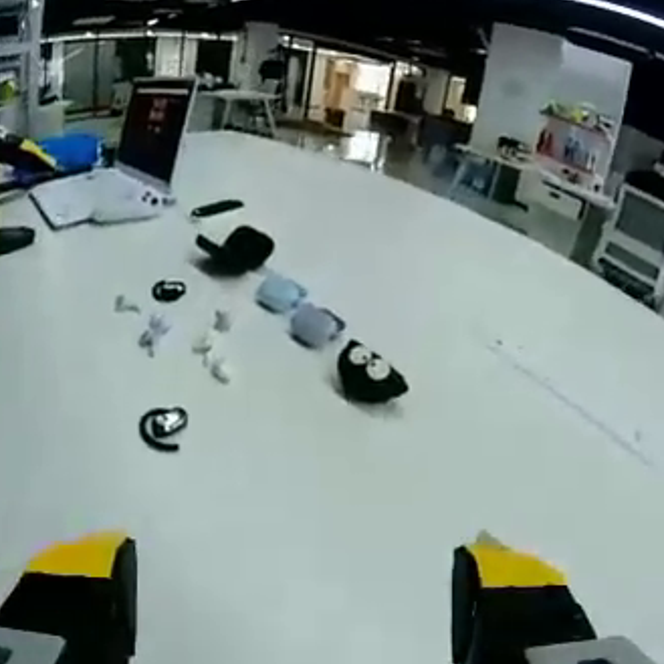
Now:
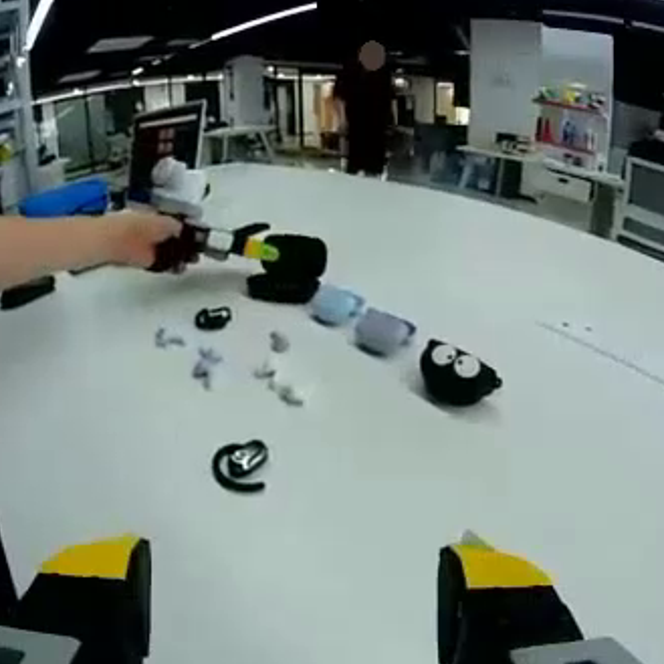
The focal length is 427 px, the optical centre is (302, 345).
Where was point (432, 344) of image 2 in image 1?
[352, 344]
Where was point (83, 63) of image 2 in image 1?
[99, 8]
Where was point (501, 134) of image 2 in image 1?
[504, 138]
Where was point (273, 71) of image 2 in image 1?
[288, 40]
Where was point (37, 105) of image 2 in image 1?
[47, 44]
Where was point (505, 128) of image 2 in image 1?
[509, 133]
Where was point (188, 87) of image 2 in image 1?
[201, 44]
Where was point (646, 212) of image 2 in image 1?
[632, 241]
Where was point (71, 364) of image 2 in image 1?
[37, 318]
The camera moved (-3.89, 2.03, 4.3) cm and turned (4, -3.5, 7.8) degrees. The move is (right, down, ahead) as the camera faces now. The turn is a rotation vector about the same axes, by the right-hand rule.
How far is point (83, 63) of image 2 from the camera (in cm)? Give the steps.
Match in image 1: (99, 8)
Lens distortion: too large to triangulate
Depth by eye: about 444.2 cm
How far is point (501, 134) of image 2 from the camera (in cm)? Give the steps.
Match in image 1: (504, 138)
Lens distortion: too large to triangulate
Depth by eye: about 406.3 cm
